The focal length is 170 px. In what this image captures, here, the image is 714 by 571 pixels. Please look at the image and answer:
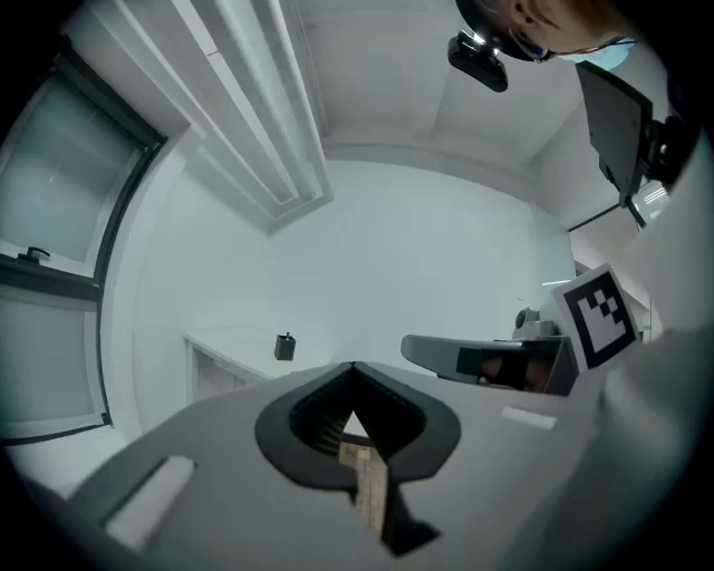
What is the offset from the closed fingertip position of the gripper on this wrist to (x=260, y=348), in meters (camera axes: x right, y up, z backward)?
(-0.595, -0.344, -0.807)

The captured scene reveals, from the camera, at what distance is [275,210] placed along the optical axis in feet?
4.714

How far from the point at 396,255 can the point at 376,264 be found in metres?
0.176

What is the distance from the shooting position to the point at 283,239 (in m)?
1.407

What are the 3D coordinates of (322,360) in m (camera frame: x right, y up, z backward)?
(-0.208, -0.481, -0.988)

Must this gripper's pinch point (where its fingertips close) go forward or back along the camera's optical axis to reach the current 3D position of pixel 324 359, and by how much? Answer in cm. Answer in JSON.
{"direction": "forward", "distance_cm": 90.3}

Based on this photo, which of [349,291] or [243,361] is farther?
[349,291]

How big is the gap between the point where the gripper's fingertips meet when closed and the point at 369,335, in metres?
1.154

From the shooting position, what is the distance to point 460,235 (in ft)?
4.202

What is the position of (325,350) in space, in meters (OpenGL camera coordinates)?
(-0.230, -0.496, -1.187)

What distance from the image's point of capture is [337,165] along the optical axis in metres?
1.504

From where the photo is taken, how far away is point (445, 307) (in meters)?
1.200

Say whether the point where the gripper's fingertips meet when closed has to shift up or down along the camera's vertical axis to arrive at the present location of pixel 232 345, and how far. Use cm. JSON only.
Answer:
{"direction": "down", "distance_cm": 30.3}

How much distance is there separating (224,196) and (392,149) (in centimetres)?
180.8

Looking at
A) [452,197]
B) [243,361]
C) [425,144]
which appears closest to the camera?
[243,361]

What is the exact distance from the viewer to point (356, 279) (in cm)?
129.3

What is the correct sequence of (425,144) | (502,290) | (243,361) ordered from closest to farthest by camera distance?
(243,361)
(502,290)
(425,144)

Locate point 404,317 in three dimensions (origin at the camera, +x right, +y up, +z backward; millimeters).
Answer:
(359, -249, -1215)

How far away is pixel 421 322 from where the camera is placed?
1.198 meters

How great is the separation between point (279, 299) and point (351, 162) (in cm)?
150.5

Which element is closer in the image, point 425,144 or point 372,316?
point 372,316

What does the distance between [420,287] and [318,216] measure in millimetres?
1044

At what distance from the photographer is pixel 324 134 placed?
1715 mm

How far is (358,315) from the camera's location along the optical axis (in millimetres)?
1246

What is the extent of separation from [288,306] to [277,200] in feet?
3.287

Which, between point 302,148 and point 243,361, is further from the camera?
point 302,148

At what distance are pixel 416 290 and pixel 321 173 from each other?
114.1cm
